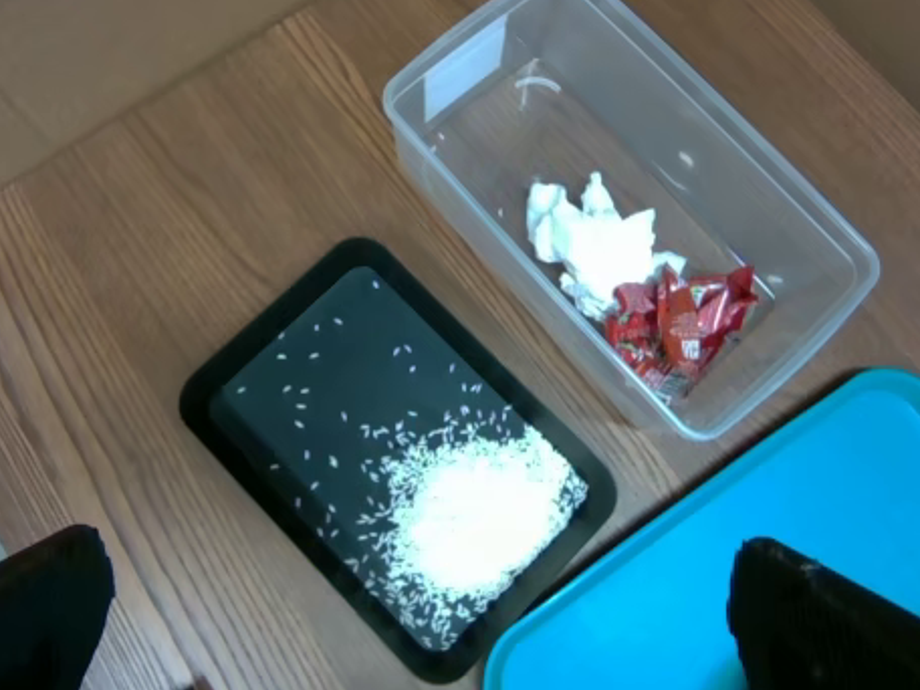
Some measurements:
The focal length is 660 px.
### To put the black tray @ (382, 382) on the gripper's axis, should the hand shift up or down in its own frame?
down

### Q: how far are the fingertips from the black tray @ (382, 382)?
0.401 m

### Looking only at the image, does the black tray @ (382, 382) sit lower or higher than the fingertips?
higher

